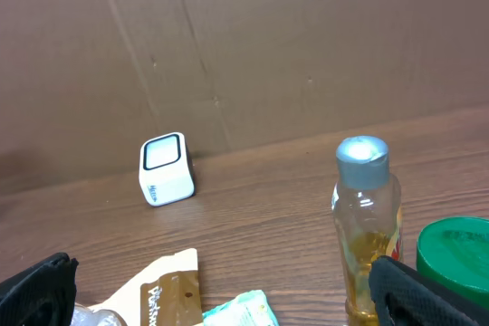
Could you work out the full three-part move from my fingertips to the teal packet (metres)?
right: 0.013, then down: 0.158, then forward: 0.110
left or right of the gripper, the green-lidded jar?
right
What distance is the brown snack bag at <157, 300> from the robot's fingertips (metres)?
0.229
How far left/right must the TCP travel to sit in line with the silver cap (metres)?
right: 0.080
